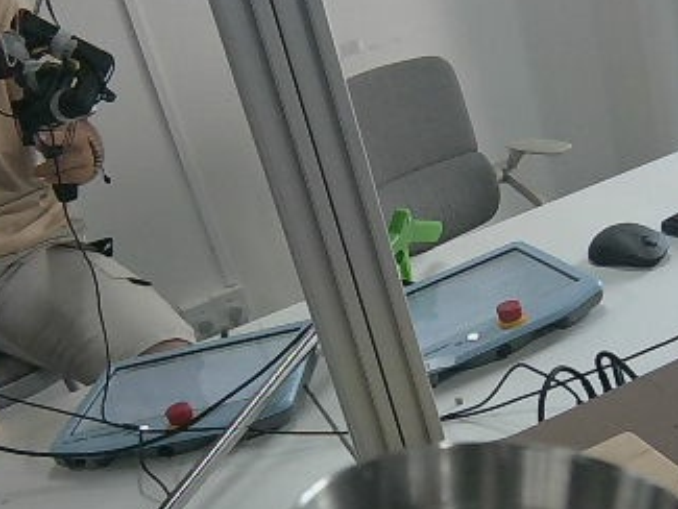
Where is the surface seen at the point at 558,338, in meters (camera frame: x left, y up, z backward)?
(-0.245, -0.094, -1.071)

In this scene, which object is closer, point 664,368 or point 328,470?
point 664,368

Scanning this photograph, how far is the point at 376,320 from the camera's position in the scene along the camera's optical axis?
641mm

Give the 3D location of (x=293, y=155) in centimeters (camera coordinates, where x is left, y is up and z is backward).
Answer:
(2.7, 6.0, -60.0)

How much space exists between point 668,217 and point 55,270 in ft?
3.046

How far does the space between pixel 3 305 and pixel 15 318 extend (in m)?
0.035

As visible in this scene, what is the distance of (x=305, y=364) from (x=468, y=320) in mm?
198

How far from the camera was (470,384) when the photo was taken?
102.2cm

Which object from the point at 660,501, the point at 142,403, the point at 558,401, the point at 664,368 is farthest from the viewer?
the point at 142,403

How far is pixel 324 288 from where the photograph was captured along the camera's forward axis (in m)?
0.626

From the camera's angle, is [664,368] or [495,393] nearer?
[664,368]

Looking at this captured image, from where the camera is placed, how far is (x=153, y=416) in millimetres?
1118

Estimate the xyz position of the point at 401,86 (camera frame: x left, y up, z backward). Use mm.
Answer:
(-144, 382, -2246)

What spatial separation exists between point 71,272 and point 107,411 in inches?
17.09

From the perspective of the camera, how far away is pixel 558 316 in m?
1.071

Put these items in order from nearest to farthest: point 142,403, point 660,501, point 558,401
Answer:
point 660,501
point 558,401
point 142,403

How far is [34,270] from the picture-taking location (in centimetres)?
156.7

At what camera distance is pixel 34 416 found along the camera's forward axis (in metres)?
1.296

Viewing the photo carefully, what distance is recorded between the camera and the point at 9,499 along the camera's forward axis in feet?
3.616

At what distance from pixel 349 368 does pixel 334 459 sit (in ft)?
1.159

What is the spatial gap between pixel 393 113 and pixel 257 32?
5.539ft

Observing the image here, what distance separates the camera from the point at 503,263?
4.091ft

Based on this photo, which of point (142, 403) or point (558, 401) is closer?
point (558, 401)
